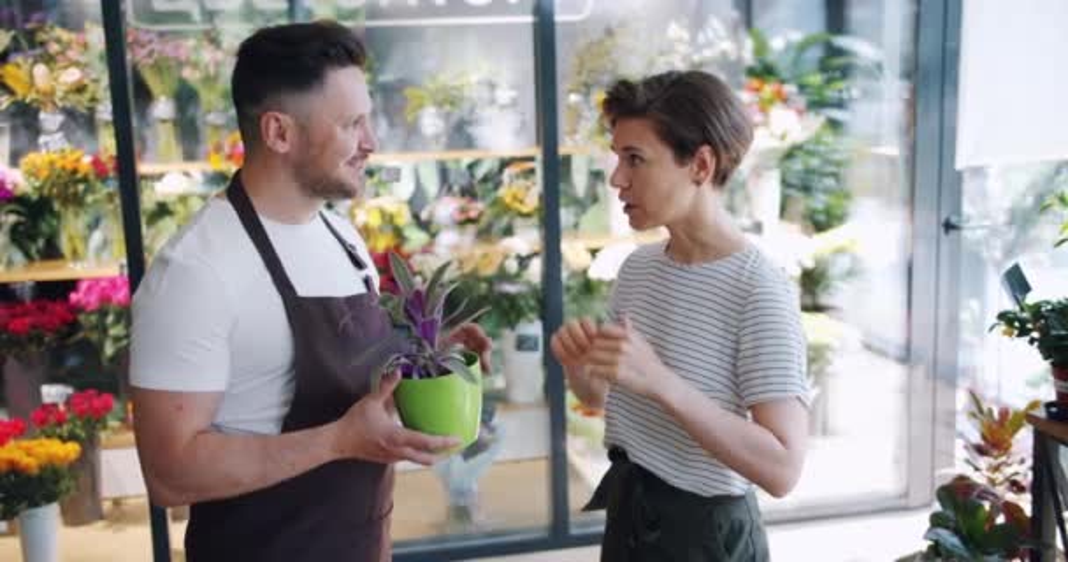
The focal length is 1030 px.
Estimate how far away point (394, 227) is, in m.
3.504
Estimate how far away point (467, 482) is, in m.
3.543
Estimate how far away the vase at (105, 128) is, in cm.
324.8
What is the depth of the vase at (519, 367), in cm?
357.4
